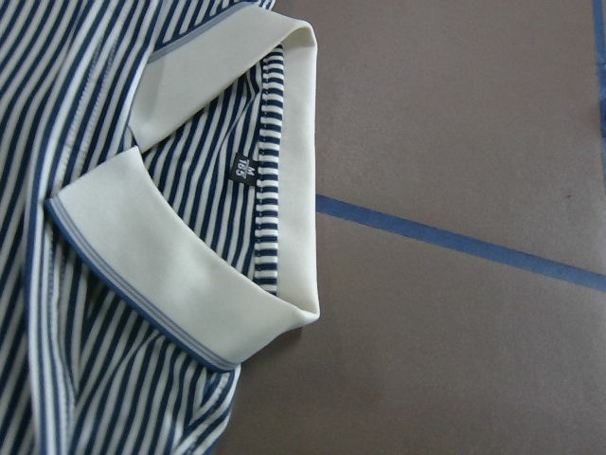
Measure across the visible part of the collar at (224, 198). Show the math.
Real size: about 15.3 cm
Opposite edges: (142, 314), (315, 74)
Size in the image = sqrt((315 - 142)^2 + (314 - 74)^2) = 296 px
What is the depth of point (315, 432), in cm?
19.7
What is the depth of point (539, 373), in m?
0.233
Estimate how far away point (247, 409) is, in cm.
19.4
